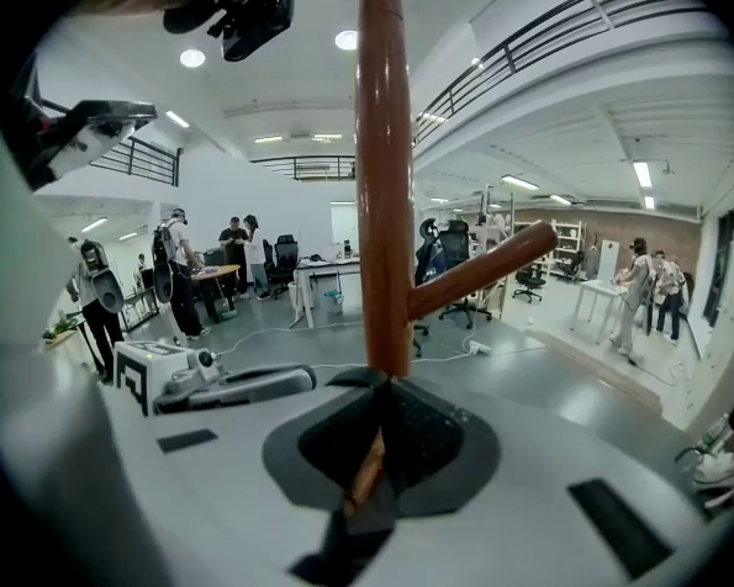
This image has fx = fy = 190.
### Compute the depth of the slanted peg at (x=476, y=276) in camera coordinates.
Roughly 8.3 cm.

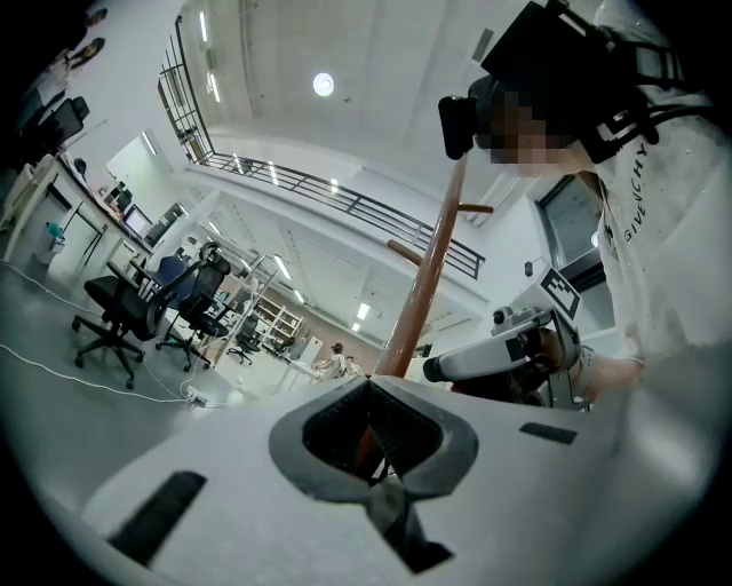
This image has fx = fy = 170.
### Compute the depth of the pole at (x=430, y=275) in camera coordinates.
Roughly 22.1 cm.

